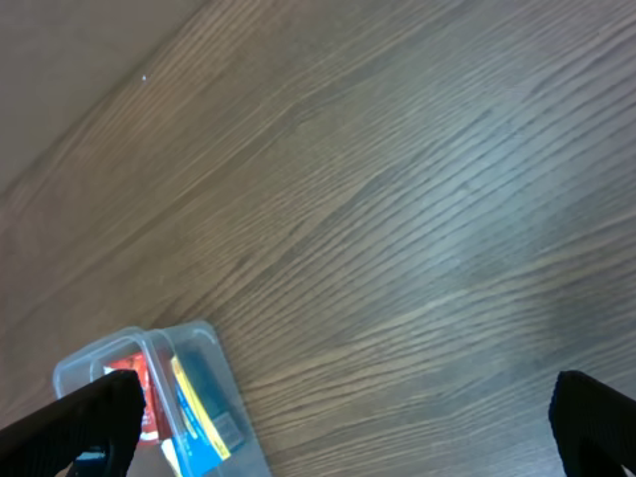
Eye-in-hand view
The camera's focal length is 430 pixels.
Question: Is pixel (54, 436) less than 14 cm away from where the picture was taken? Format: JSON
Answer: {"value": true}

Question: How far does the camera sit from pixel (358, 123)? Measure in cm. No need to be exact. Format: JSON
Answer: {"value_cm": 39}

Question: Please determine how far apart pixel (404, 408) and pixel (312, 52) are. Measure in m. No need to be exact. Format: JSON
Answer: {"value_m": 0.34}

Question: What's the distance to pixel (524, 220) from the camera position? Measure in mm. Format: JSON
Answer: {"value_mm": 335}

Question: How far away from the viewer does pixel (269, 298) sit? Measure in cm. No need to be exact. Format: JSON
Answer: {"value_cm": 44}

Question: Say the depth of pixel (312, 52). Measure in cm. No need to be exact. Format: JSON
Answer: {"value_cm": 41}

